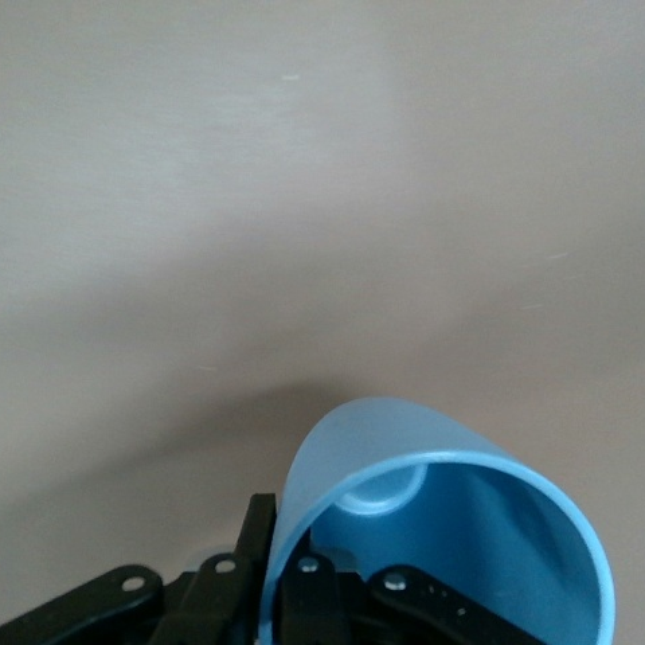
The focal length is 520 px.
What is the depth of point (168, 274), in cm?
25.6
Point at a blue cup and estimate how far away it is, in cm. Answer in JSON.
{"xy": [393, 484], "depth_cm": 22.9}
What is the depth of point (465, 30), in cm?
25.5
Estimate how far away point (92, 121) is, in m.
0.235
